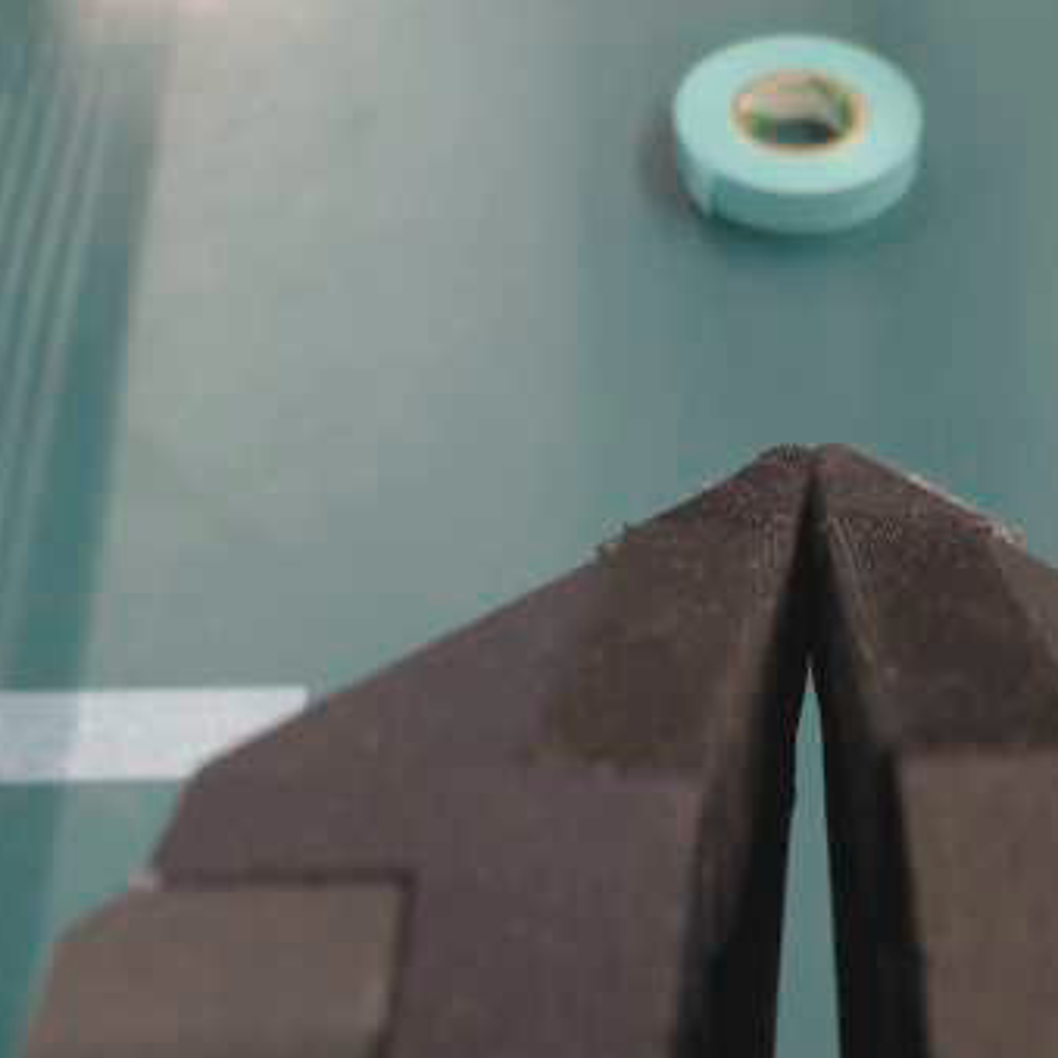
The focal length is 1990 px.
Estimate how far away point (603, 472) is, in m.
0.37
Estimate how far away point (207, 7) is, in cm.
46.0
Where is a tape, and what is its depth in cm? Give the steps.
Pixel: (794, 129)
Edges: (675, 134), (919, 134)
Size in the image = 919 - 675 = 244 px
True size ≈ 5.2 cm
Depth = focal length · true size / size in the image = 1990 · 5.2 / 244 = 42.4 cm
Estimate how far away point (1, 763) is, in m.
0.32
